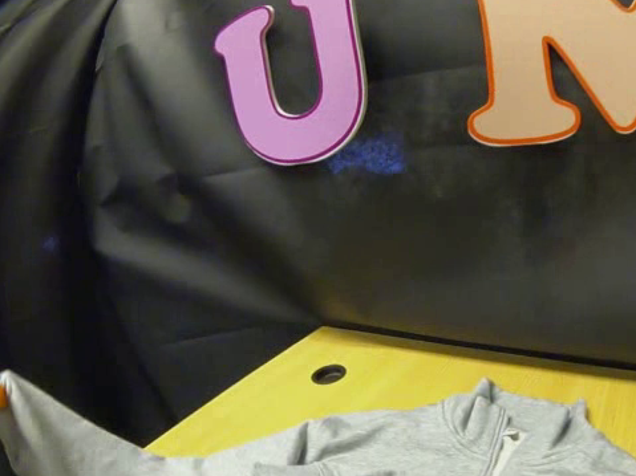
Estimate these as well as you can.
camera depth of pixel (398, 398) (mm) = 506
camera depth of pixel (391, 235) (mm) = 579
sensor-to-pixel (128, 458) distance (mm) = 440
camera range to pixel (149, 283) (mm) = 811
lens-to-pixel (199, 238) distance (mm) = 762
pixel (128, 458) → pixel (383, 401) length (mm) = 359
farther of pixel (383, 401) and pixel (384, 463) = pixel (383, 401)
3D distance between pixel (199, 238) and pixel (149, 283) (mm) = 162
